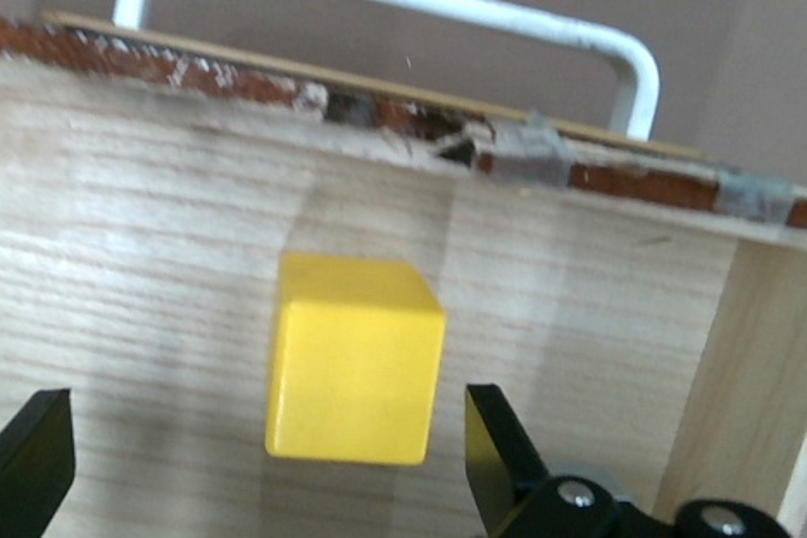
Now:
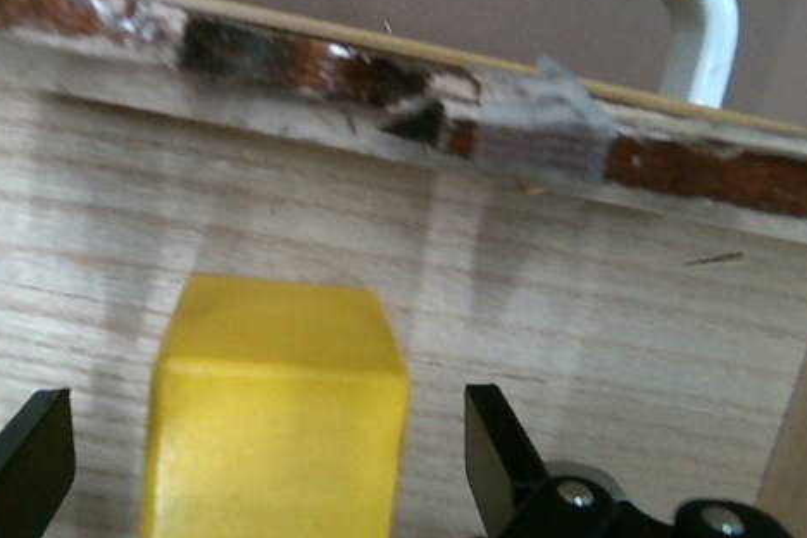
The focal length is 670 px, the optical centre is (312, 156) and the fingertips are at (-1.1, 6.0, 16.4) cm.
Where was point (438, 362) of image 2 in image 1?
[456, 315]
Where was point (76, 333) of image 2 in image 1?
[198, 294]
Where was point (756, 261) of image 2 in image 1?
[681, 243]
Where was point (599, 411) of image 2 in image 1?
[570, 351]
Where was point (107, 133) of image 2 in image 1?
[227, 152]
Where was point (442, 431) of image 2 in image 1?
[456, 366]
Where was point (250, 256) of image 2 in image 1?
[324, 238]
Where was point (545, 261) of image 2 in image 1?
[532, 243]
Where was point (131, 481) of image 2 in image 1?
[233, 402]
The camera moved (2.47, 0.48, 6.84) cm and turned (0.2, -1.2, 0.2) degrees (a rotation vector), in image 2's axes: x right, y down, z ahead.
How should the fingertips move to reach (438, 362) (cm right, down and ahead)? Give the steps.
Match in image 1: (456, 315)
Lens distortion: small
Corrected for the turn = (456, 315) rotated by (-0.2, 1.2, -0.2) degrees = (471, 318)
Shift in y = 318 - 362 = -44 px
Pixels from centre = 318 - 156 = 162 px
Depth = (focal length × move down - pixels from centre × move ahead) / shift = (670 × 0.48 - 162 × 6.84) / (-44) = (321.6 - 1108.08) / (-44) = -786.48 / (-44) = 17.9 cm
Right of the camera = (x - centre x) × depth / focal length = (438 - 312) × 17.9 / 670 = 3.4 cm
Down from the camera = (y - centre y) × depth / focal length = (362 - 156) × 17.9 / 670 = 5.5 cm
From the fingertips = (right, down, depth) - fingertips = (3.4, 5.5, 17.9) - (-1.1, 6.0, 16.4) = (4.5, -0.5, 1.5) cm
Between the fingers? no
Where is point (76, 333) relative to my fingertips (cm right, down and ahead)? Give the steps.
Match in image 1: (198, 294)
Lens distortion: small
Corrected for the turn = (198, 294) rotated by (-0.2, 1.2, -0.2) degrees = (213, 296)
Shift in x = 213 - 76 = 137 px
Pixels from centre = 213 - 312 = -99 px
Depth = (focal length × move right - pixels from centre × move ahead) / shift = (670 × 2.47 - (-99) × 6.84) / 137 = (1654.9 - (-677.16)) / 137 = 2332.06 / 137 = 17.0 cm
Right of the camera = (x - centre x) × depth / focal length = (76 - 312) × 17.0 / 670 = -6.0 cm
Down from the camera = (y - centre y) × depth / focal length = (333 - 156) × 17.0 / 670 = 4.5 cm
From the fingertips = (right, down, depth) - fingertips = (-6.0, 4.5, 17.0) - (-1.1, 6.0, 16.4) = (-4.9, -1.5, 0.6) cm
Between the fingers? maybe
